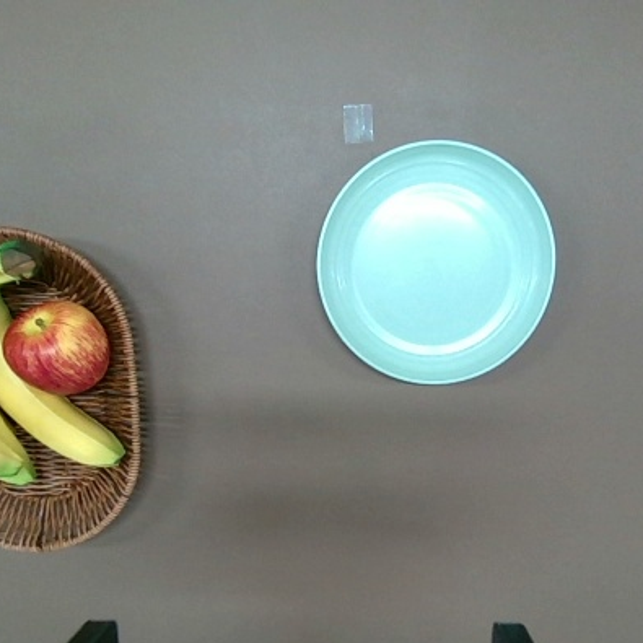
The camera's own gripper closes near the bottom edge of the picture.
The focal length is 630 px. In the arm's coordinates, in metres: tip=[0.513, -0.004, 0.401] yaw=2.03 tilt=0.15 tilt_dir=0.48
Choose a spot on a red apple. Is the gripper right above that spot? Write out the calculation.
Red apple: at (54, 345)
Spot straight below the gripper: (333, 361)
Offset right in the picture ≈ -0.214 m
Offset up in the picture ≈ 0.029 m
Picture right, in the arm's axes = (cos(yaw), sin(yaw)) = (cos(2.03), sin(2.03)) = (-0.443, 0.896)
Picture up, in the arm's axes = (-sin(yaw), cos(yaw)) = (-0.896, -0.443)
Move = offset right × picture right + offset up × picture up = -0.214 × (-0.443, 0.896) + 0.029 × (-0.896, -0.443) = (0.069, -0.205) m
Goal = tip + move = (0.513, -0.004) + (0.069, -0.205) = (0.582, -0.209) m
Distance to move = √(0.069² + (-0.205)²) = 0.216 m
Lined up (within 0.02 m)? 0.216 ≥ 0.02, so no
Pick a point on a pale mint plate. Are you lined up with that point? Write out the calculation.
Pale mint plate: at (437, 243)
Spot straight below the gripper: (333, 361)
Offset right in the picture ≈ 0.090 m
Offset up in the picture ≈ 0.101 m
Picture right, in the arm's axes = (cos(yaw), sin(yaw)) = (cos(2.03), sin(2.03)) = (-0.443, 0.896)
Picture up, in the arm's axes = (-sin(yaw), cos(yaw)) = (-0.896, -0.443)
Move = offset right × picture right + offset up × picture up = 0.090 × (-0.443, 0.896) + 0.101 × (-0.896, -0.443) = (-0.130, 0.036) m
Goal = tip + move = (0.513, -0.004) + (-0.130, 0.036) = (0.383, 0.032) m
Distance to move = √((-0.130)² + 0.036²) = 0.135 m
Lined up (within 0.02 m)? 0.135 ≥ 0.02, so no
